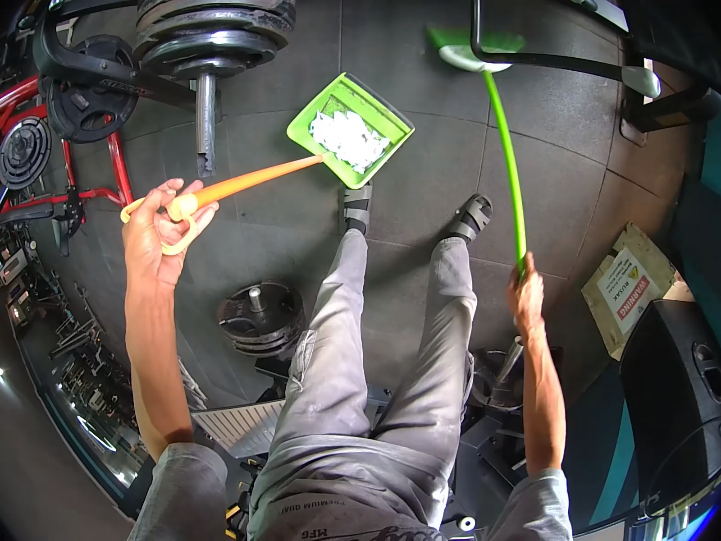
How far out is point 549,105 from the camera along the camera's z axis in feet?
2.081

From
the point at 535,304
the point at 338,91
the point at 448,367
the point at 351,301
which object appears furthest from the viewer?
the point at 338,91

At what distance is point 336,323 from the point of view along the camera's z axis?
0.623m

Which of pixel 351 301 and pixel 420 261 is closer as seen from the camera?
pixel 351 301

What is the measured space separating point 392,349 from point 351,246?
65.0cm

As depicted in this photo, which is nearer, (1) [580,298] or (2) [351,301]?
(2) [351,301]

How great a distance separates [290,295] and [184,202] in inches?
37.70

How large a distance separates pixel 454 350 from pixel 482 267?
60.4 centimetres

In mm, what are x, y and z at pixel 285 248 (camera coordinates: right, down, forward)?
(-341, -100, 1241)

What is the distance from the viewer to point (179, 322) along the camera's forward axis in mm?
1987

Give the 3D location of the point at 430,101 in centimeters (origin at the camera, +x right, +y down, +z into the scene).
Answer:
(22.9, -54.5, 75.9)

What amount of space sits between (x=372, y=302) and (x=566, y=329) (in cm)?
96.3

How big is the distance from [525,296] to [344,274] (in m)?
0.478

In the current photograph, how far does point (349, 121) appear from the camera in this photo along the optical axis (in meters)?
0.846

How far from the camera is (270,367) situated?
1.286 metres

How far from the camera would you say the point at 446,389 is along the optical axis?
47.5 cm

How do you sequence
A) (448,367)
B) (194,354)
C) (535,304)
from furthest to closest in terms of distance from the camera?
(194,354) → (448,367) → (535,304)

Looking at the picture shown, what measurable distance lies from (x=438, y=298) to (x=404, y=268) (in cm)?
42.9

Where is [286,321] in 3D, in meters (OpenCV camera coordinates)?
(-0.289, 0.199, 1.060)

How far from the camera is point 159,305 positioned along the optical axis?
0.227 metres

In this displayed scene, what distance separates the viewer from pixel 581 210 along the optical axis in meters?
0.779

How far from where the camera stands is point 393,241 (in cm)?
108.1

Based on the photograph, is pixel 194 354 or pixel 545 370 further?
pixel 194 354
